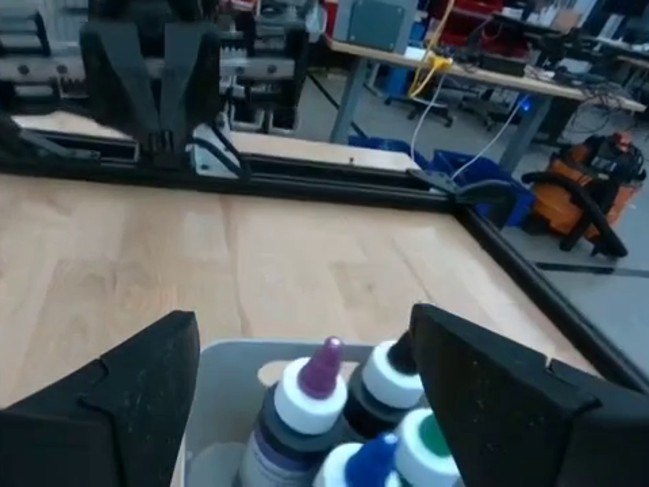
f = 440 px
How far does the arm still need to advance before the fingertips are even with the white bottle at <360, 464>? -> 0.011 m.
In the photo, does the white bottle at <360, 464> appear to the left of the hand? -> No.
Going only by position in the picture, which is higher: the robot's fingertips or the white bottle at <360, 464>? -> The robot's fingertips.
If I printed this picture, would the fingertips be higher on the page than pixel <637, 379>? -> Yes.
